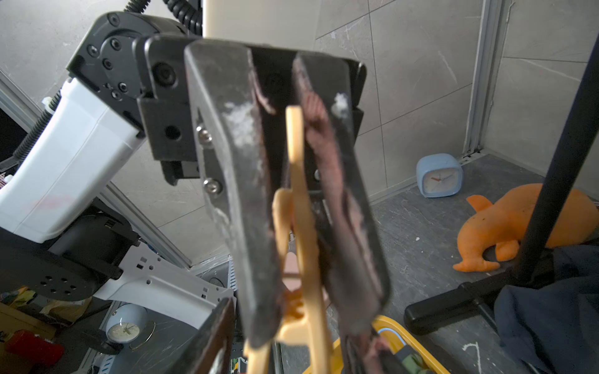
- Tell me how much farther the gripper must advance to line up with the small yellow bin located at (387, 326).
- around 5.8in
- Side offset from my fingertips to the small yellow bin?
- 6.2in to the right
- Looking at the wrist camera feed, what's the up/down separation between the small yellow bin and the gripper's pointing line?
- 9.8in down
